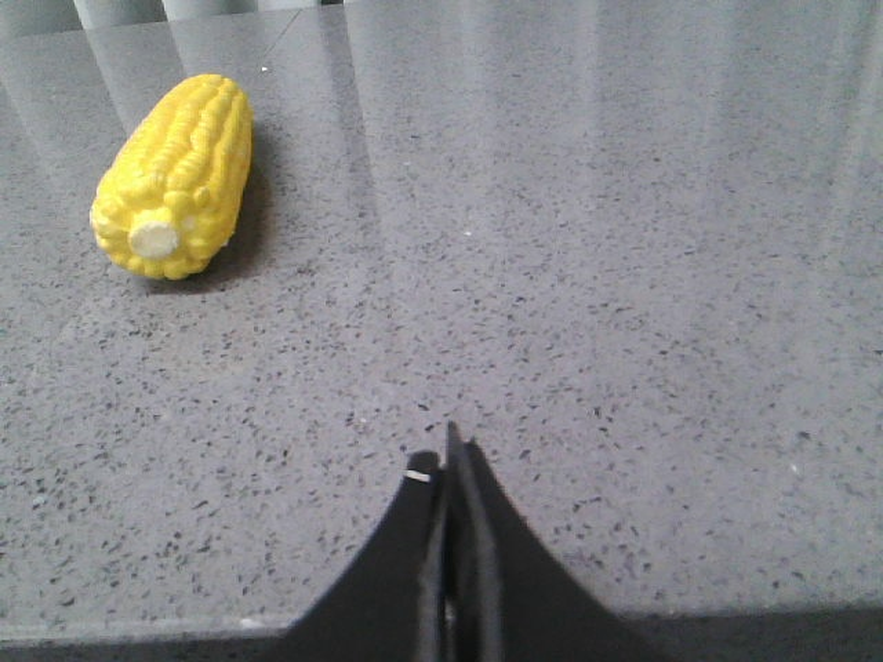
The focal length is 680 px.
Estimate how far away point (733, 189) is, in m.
0.28
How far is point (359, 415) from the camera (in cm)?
19.4
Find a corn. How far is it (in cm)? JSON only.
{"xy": [167, 203], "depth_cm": 23.9}
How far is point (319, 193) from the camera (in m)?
0.32
